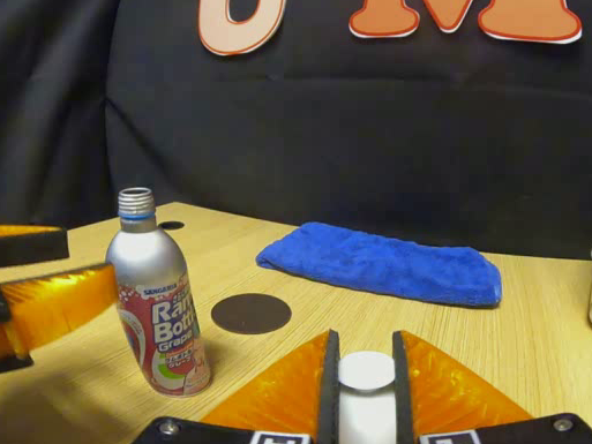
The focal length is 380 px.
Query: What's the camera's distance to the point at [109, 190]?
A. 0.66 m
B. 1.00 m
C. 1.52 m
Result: B
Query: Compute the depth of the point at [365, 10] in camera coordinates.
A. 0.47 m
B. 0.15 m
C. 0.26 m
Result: A
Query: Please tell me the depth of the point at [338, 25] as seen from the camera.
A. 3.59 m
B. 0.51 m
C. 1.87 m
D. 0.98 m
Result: B
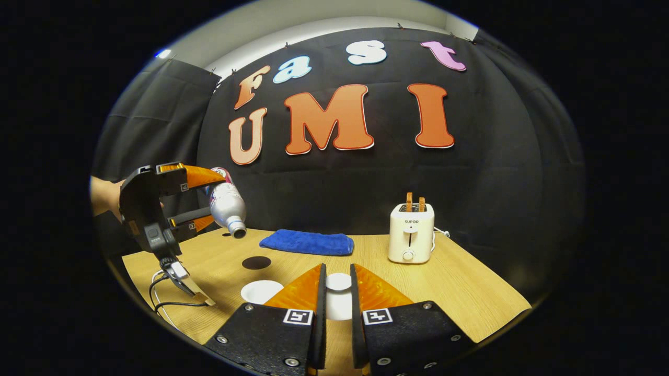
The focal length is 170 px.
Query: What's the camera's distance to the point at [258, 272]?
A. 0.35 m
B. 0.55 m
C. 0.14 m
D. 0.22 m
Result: A
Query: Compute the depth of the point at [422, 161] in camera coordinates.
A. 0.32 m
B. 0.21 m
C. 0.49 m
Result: C
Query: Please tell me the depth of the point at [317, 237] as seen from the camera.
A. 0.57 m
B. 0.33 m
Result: A
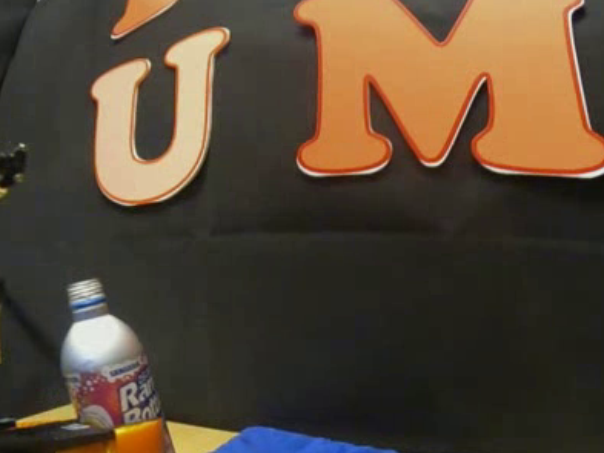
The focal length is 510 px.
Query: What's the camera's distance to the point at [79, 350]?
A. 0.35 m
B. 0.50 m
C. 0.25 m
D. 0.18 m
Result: C
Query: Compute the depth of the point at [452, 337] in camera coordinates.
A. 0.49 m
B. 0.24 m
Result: A
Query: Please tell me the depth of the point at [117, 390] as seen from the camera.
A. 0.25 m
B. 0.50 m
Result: A
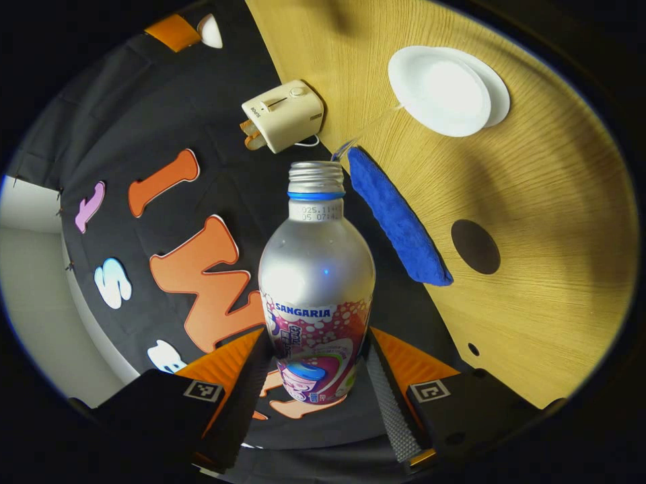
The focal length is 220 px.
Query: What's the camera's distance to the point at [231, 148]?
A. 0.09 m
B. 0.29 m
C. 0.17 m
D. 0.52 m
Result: D
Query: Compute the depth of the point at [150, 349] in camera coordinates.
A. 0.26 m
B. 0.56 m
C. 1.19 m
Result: B
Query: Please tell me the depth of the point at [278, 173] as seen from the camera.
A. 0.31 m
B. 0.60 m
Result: B
